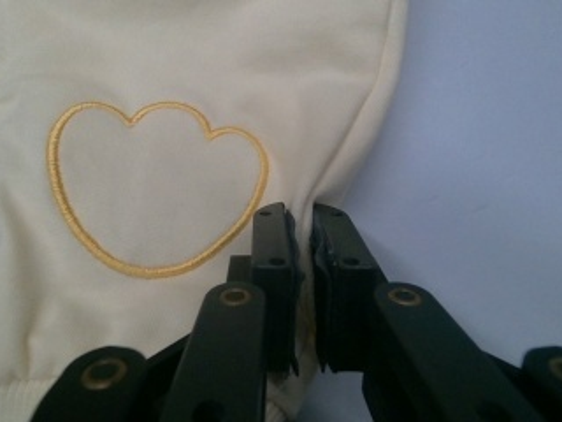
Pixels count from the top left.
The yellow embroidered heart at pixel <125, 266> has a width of 2.2 in.
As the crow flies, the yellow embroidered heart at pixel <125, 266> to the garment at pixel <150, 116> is 1.7 in.
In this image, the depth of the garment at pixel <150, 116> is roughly 4.3 in.
